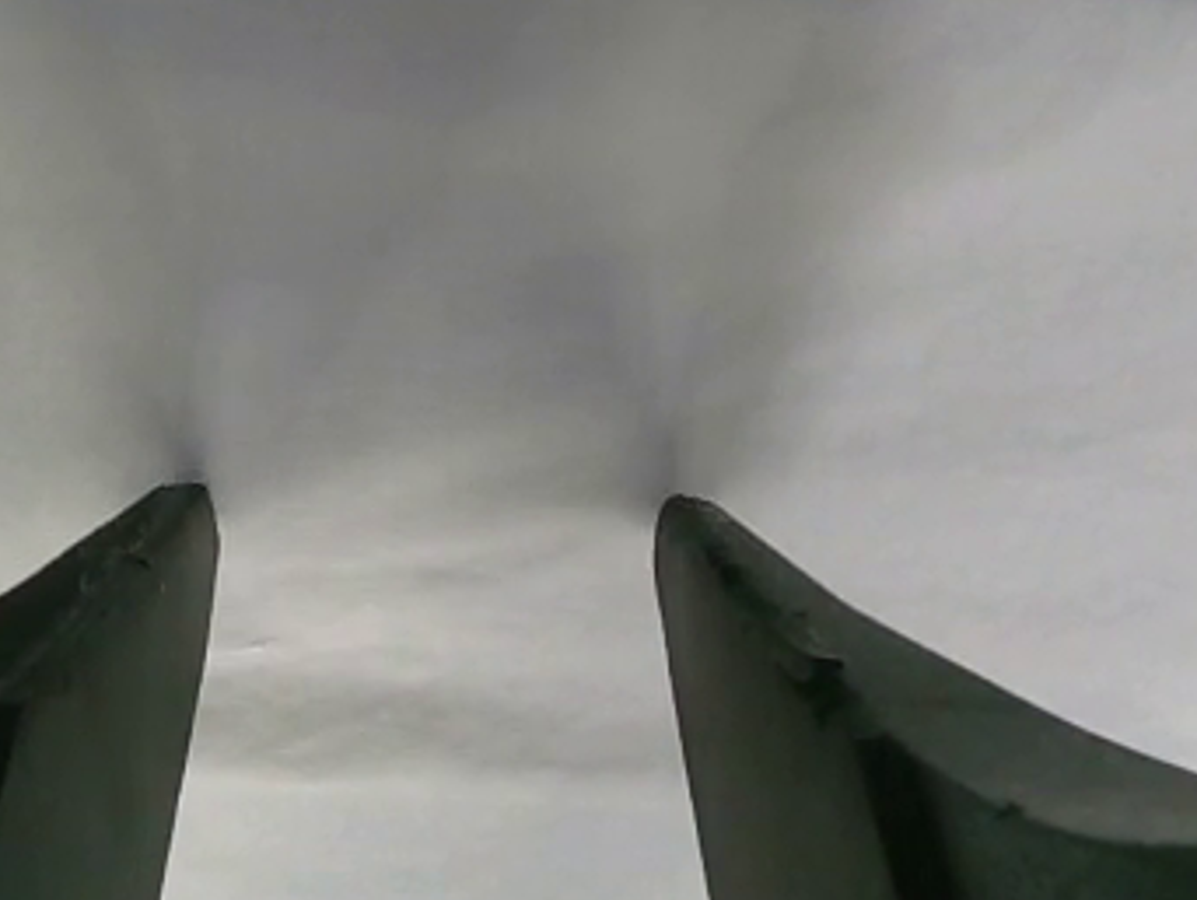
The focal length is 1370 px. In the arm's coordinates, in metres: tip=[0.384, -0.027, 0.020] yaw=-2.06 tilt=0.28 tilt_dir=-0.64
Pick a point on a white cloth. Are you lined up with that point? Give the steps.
White cloth: pixel (106, 103)
Going straight down, the gripper lands at: (430, 486)
Gap right in the picture ~ -0.031 m
Gap up in the picture ~ 0.047 m
Picture right, in the arm's axes = (cos(yaw), sin(yaw)) = (cos(-2.06), sin(-2.06)) = (-0.470, -0.883)
Picture up, in the arm's axes = (-sin(yaw), cos(yaw)) = (0.883, -0.470)
Move = gap right * picture right + gap up * picture up = -0.031 * (-0.470, -0.883) + 0.047 * (0.883, -0.470) = (0.056, 0.005) m
New position = tip + move = (0.384, -0.027) + (0.056, 0.005) = (0.440, -0.022) m
Length of the move = sqrt(0.056**2 + 0.005**2) = 0.056 m
Lined up (within 0.02 m)? 0.056 >= 0.02, so no
